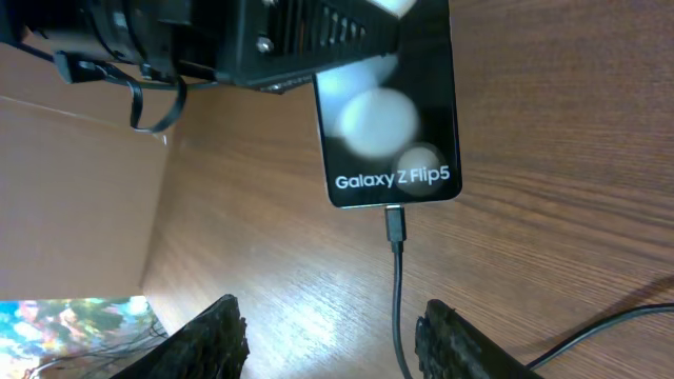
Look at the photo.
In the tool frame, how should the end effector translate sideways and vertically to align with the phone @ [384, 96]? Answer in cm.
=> right by 2.5 centimeters and up by 4.2 centimeters
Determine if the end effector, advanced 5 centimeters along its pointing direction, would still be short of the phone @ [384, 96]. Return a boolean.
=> true
